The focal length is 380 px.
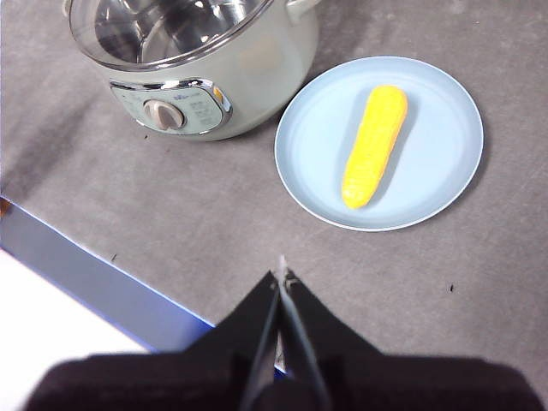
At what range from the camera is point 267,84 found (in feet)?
1.281

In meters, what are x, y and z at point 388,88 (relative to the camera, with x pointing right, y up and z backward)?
(0.106, 0.114, -0.383)

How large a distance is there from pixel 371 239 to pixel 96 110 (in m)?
0.412

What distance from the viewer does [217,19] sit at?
0.504 m

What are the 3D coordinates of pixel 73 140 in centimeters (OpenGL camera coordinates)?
(-27.9, 8.5, -52.3)

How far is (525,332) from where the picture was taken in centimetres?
30.8

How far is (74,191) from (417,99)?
1.381 feet

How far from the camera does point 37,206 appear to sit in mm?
490

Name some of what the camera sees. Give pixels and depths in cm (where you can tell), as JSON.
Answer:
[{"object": "plate", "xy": [428, 185], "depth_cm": 37.2}, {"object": "blue strip", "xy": [94, 282]}]

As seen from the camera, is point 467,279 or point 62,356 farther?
point 62,356

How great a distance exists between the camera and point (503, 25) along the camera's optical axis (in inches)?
16.82

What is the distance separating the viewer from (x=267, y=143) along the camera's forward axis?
0.443m

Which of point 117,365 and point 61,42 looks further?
point 61,42

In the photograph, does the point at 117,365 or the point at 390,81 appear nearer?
the point at 117,365

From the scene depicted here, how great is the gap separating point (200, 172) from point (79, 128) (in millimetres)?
209

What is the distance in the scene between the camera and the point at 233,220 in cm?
41.4

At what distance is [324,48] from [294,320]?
44.6 cm

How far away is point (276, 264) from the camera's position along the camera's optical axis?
0.380m
